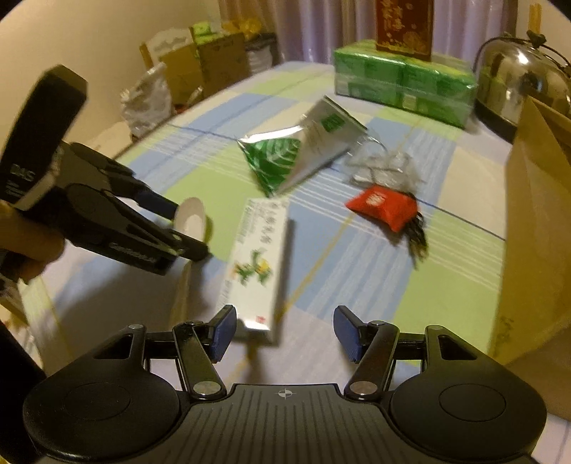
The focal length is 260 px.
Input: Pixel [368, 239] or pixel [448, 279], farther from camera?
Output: pixel [368, 239]
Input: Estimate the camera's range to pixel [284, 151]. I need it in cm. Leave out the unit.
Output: 27.9
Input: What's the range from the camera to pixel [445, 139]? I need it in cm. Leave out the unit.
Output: 34.0
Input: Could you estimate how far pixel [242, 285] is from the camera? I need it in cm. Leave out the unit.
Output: 18.5
